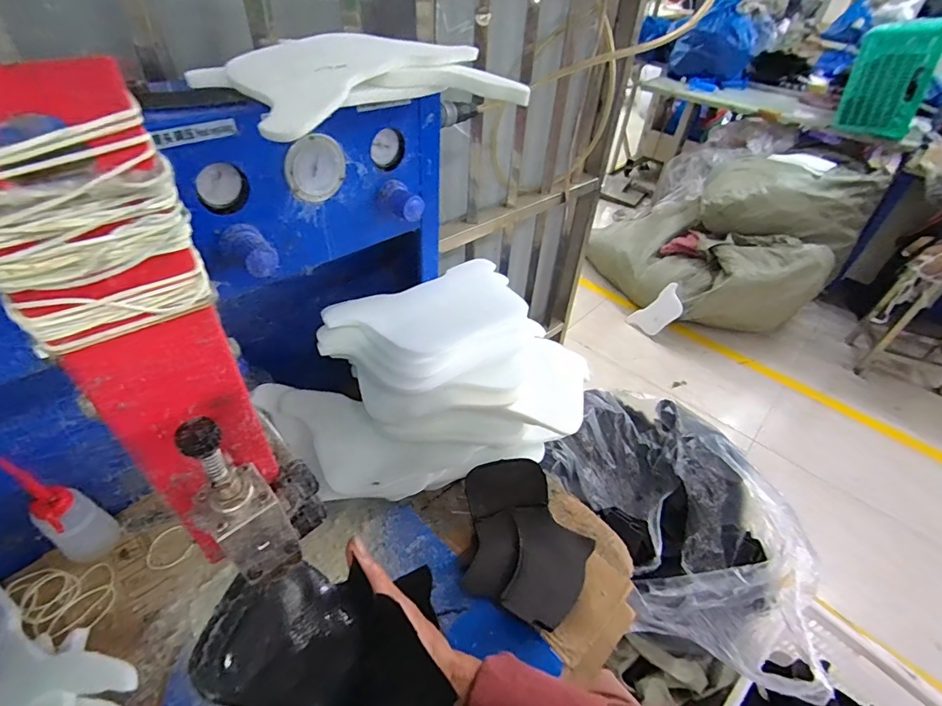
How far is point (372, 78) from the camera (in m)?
0.378
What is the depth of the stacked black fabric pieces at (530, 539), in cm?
55.0
